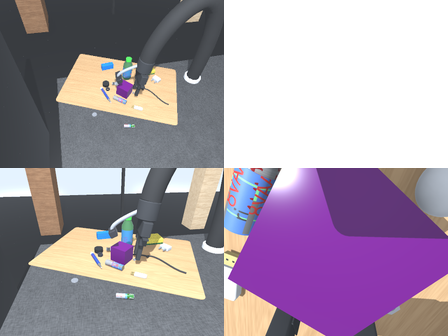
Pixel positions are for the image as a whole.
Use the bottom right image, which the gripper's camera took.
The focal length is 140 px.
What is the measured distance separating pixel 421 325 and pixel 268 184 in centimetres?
17.4

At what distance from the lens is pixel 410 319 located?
0.448ft

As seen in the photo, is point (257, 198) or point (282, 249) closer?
point (282, 249)

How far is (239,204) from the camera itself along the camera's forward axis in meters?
0.082

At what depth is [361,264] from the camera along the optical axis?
0.048 meters

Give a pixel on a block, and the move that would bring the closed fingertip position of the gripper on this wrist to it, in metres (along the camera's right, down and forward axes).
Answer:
[339,248], offset (0.009, -0.039, -0.063)

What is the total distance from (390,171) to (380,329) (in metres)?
0.144

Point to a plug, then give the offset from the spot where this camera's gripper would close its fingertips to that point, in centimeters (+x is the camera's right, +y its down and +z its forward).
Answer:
(229, 285), offset (-9.0, -0.7, 2.0)

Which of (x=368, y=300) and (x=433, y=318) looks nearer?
(x=368, y=300)

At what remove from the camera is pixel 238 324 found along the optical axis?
17.0 cm

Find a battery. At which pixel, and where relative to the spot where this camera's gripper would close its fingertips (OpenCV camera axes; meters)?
(247, 197), offset (-0.042, -0.069, -0.029)

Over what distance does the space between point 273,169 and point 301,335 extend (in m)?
0.168

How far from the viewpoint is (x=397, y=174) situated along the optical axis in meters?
0.084

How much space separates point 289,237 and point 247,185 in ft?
0.180

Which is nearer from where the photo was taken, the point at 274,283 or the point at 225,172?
the point at 274,283

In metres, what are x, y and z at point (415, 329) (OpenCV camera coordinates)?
(0.079, 0.078, 0.142)

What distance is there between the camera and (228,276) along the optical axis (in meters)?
0.124

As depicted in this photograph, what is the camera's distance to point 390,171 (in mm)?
84

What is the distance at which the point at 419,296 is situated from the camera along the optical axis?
12.3 centimetres

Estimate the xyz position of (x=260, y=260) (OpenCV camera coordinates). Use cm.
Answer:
(-2.8, 0.3, 5.1)
